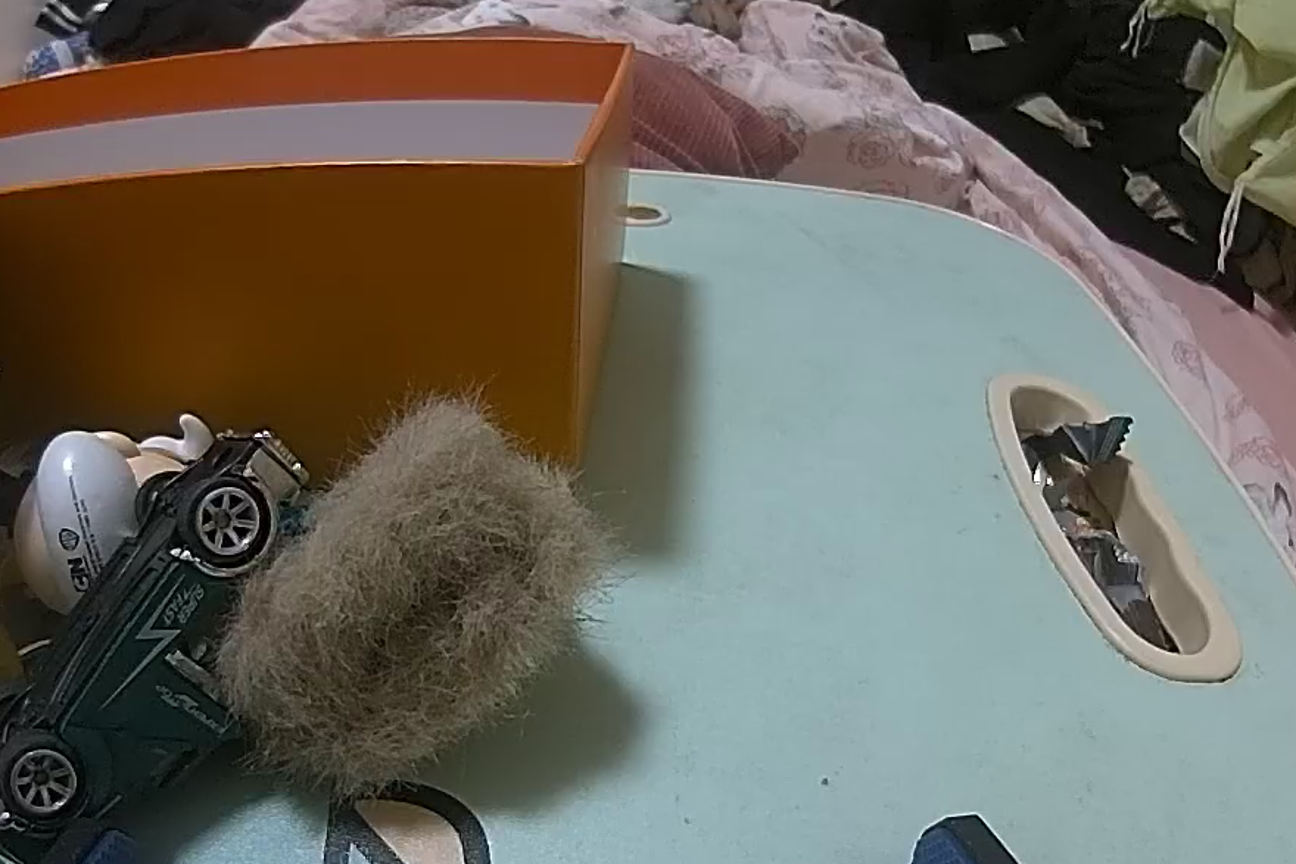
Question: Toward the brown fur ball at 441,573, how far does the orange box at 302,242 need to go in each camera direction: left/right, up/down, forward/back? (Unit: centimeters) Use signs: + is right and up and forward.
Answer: (+2.7, -5.5, -3.0)

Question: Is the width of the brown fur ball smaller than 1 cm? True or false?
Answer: False

